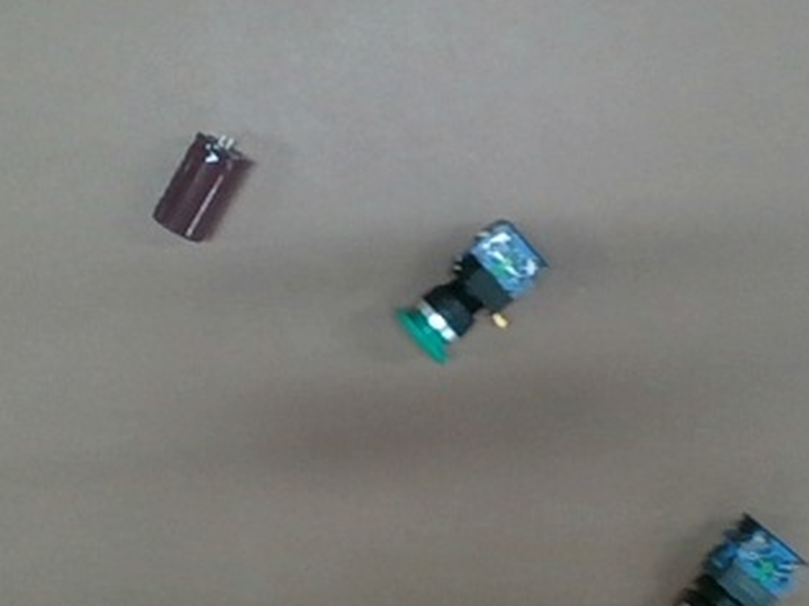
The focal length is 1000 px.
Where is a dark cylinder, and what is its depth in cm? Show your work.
Position in the image: (211, 173)
Edges: (177, 232), (229, 140)
Size in pixels = sqrt((229 - 177)^2 + (232 - 140)^2) = 106 px
Real size ≈ 5.5 cm
Depth = focal length * real size / size in pixels = 1000 * 5.5 / 106 = 51.9 cm
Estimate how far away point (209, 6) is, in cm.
52.3
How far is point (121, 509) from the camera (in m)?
0.561
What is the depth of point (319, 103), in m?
0.529
